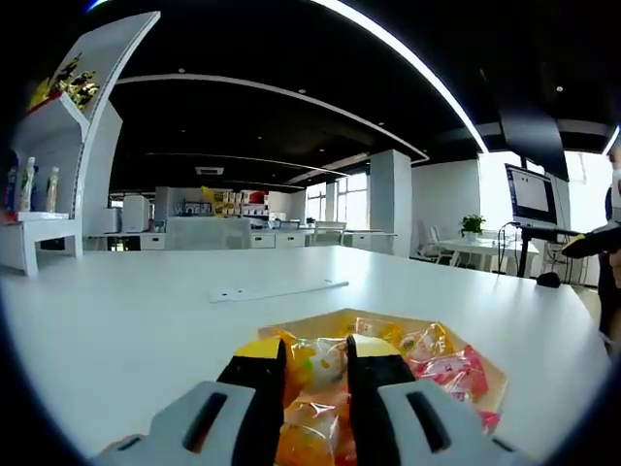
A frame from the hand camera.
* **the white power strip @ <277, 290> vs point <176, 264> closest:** white power strip @ <277, 290>
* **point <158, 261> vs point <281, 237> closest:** point <158, 261>
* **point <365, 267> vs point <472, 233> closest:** point <365, 267>
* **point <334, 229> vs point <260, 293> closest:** point <260, 293>
